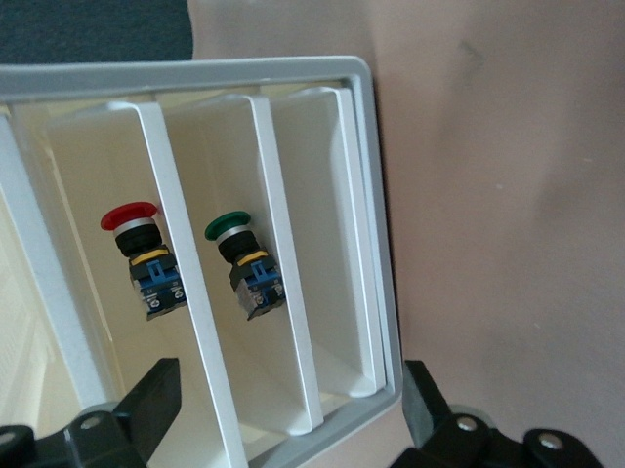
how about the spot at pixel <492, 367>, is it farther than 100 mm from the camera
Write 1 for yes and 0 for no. 1
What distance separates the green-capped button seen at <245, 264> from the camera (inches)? 10.8 in
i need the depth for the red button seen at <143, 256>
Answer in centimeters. 25.8 cm
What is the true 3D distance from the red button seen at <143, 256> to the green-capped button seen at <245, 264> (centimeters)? 7.0 cm
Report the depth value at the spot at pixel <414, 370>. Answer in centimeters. 13.8 cm
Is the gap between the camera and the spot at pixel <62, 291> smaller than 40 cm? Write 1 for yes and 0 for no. 1
